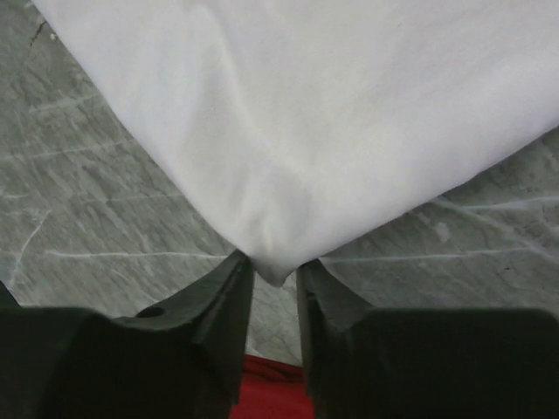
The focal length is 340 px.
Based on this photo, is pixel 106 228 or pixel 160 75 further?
pixel 106 228

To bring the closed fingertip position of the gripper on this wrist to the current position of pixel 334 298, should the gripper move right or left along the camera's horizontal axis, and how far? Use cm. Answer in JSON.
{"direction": "right", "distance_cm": 1.7}

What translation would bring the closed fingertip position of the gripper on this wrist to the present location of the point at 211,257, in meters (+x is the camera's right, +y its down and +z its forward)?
(-0.039, 0.011, 0.057)

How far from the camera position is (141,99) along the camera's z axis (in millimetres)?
148

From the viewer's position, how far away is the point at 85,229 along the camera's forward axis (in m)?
0.247

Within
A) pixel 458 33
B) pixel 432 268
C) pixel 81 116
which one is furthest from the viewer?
pixel 81 116

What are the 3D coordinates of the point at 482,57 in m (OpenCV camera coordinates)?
(0.059, -0.045, 0.102)

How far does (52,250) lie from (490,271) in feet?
1.007

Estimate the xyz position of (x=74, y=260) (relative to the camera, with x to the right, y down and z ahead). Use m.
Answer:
(-0.167, 0.042, 0.269)

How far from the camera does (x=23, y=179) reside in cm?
25.6

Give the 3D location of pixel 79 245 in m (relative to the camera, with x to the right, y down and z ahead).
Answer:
(-0.157, 0.029, 0.259)

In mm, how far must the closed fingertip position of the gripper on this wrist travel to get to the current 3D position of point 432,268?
72

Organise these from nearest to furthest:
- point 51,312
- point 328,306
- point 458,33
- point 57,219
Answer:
point 51,312, point 328,306, point 458,33, point 57,219

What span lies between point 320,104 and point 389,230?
6.7 cm

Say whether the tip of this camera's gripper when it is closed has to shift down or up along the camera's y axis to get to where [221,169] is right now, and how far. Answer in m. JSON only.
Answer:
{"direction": "up", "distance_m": 0.034}

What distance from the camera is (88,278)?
10.62 inches

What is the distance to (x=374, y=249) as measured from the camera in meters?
0.162

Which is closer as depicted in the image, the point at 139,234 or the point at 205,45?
the point at 205,45

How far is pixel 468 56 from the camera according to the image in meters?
0.104

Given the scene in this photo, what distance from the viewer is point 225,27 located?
127 millimetres

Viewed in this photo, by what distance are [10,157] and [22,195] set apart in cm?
3.1

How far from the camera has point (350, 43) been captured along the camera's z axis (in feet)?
0.378

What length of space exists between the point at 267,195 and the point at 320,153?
0.085ft

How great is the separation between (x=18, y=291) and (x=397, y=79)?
1.271 ft

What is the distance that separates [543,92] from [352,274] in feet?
0.354

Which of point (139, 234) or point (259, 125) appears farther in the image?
point (139, 234)

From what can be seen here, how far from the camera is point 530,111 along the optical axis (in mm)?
100
